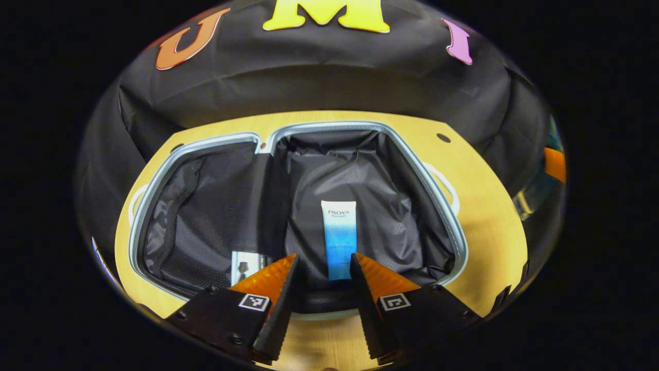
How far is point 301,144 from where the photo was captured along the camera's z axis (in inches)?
10.82

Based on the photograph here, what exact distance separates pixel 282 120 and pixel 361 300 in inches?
17.72

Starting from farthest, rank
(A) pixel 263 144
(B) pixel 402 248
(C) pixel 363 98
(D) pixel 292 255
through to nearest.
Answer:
1. (C) pixel 363 98
2. (A) pixel 263 144
3. (B) pixel 402 248
4. (D) pixel 292 255

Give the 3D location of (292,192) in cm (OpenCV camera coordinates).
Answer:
(-5.0, 0.8, 22.4)

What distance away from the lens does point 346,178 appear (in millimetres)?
250

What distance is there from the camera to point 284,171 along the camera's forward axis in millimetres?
238

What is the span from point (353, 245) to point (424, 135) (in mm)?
415

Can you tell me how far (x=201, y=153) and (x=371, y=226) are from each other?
0.33 meters

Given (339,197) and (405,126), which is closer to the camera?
(339,197)

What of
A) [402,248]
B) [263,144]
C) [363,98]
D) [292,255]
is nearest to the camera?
[292,255]

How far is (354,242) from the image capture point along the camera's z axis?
0.571ft

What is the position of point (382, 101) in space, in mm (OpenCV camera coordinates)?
(166, -302, 420)

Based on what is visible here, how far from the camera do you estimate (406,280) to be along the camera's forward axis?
85 mm

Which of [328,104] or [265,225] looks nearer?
[265,225]

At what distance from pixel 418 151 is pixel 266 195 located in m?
0.34

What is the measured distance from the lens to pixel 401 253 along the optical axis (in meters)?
0.17

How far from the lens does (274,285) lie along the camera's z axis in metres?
0.08

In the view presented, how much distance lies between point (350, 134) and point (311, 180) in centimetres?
11.9

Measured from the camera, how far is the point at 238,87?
323 millimetres

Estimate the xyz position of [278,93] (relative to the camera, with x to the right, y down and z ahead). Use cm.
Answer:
(-14.0, -29.8, 36.7)

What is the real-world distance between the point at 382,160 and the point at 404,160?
55 millimetres

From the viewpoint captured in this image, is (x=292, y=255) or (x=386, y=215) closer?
(x=292, y=255)

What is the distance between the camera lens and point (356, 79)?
0.35m
